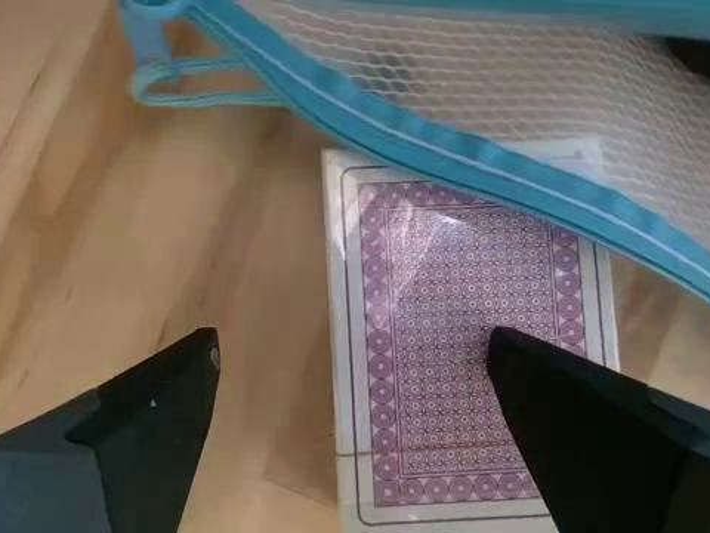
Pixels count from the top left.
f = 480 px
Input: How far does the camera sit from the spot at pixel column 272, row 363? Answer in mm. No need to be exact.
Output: 120 millimeters
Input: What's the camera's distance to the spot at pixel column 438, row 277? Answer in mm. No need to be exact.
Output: 116 millimeters
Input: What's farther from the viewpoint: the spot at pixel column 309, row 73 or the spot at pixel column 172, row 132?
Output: the spot at pixel column 172, row 132
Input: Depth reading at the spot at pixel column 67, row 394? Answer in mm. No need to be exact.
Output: 115 millimeters
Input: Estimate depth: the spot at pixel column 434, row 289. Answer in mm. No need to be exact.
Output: 116 millimeters
